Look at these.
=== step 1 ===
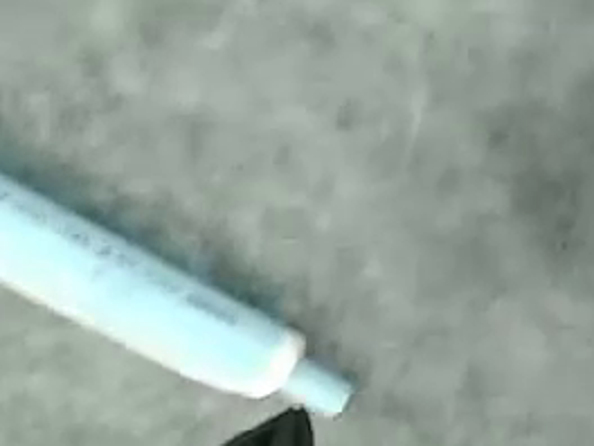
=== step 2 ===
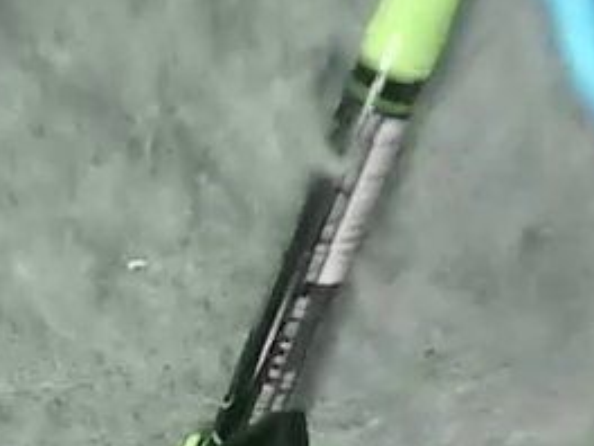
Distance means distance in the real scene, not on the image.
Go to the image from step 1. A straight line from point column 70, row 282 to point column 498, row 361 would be 6 cm long.
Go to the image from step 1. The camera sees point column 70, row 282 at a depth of 15 cm.
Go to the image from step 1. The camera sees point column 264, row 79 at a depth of 14 cm.
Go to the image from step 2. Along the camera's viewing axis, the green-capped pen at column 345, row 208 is 16 cm out.
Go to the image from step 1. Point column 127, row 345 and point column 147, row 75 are 4 cm apart.
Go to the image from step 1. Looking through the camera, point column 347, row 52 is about 14 cm away.
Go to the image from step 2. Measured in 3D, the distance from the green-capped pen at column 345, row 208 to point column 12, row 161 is 5 cm.
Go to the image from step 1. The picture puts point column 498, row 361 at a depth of 15 cm.
